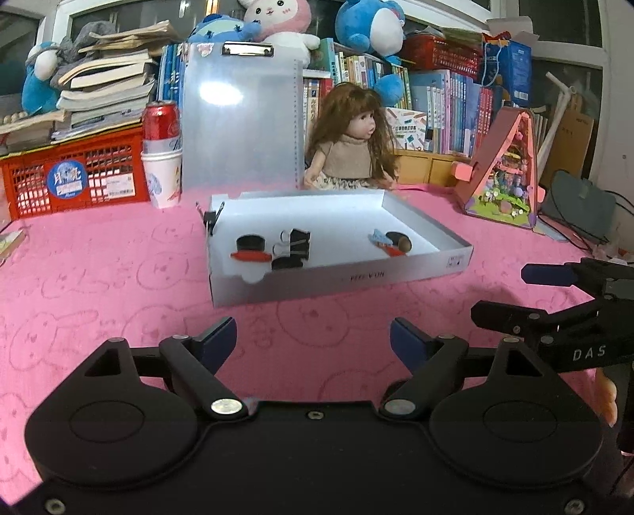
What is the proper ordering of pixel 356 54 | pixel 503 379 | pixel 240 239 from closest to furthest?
pixel 503 379, pixel 240 239, pixel 356 54

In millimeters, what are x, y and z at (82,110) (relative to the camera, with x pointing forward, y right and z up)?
(360, -417, 249)

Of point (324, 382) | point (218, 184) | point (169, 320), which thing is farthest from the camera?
point (218, 184)

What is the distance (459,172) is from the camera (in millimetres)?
541

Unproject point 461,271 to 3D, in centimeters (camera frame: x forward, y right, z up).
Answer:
(33.2, 17.9, -2.7)

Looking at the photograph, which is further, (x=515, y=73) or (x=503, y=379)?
(x=515, y=73)

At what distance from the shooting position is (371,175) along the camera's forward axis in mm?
543

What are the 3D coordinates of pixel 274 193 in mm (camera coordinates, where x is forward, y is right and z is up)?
(447, -62, 86)

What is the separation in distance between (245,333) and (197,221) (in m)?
0.24

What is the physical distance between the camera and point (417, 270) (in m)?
0.30

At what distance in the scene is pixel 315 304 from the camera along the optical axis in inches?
10.45

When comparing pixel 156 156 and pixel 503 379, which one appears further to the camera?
pixel 156 156

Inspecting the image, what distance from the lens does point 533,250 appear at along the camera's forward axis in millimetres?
421

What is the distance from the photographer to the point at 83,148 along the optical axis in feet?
1.30

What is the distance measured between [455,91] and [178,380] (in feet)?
2.69

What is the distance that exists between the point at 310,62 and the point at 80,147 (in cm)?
51.7

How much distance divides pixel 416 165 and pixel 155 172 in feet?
1.82

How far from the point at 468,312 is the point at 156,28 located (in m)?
0.62

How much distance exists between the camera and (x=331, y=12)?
59.4 cm

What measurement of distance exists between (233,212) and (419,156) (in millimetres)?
456

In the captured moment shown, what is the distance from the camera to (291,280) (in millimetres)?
256

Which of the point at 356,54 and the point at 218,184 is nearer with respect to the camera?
the point at 218,184

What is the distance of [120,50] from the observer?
0.35m
